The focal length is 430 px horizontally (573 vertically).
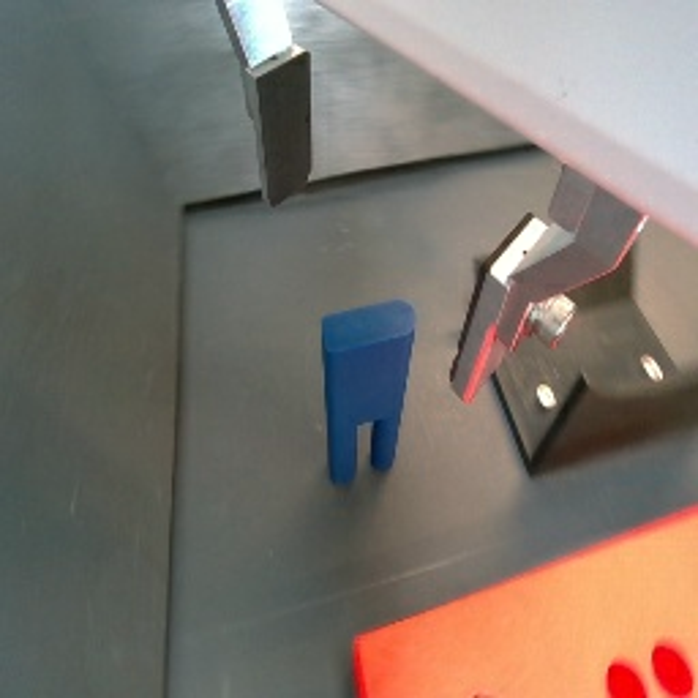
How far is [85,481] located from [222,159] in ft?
0.73

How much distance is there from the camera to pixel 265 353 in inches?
11.62

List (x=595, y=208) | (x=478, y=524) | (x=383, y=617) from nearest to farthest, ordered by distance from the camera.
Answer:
(x=595, y=208) < (x=383, y=617) < (x=478, y=524)

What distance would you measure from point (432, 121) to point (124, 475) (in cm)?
31.6

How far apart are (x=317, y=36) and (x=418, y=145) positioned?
10.8 cm

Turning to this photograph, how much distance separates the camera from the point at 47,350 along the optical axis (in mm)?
217

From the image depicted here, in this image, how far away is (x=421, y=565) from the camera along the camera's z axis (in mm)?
230

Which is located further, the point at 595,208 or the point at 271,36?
the point at 271,36

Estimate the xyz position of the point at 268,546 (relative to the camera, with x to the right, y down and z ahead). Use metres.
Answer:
(-0.040, 0.081, 0.235)

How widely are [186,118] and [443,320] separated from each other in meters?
0.24

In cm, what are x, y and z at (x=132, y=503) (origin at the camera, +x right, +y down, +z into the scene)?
(-10.9, 5.9, 22.1)

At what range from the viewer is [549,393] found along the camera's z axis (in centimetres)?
26.4

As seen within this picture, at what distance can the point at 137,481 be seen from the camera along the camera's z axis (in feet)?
0.75

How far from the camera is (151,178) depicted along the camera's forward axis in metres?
0.34

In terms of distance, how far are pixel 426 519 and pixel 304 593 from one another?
74 millimetres

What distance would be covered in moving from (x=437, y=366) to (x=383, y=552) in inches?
4.02

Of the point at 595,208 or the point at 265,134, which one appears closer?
the point at 595,208

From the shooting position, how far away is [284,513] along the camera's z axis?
0.800ft

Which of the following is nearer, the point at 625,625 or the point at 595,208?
the point at 595,208

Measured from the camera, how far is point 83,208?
27.1 centimetres

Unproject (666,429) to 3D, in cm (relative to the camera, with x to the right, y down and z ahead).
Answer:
(19.2, 3.4, 25.0)

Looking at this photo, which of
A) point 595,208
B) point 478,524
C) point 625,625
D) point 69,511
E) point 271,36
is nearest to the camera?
point 595,208

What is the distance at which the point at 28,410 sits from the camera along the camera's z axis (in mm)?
199
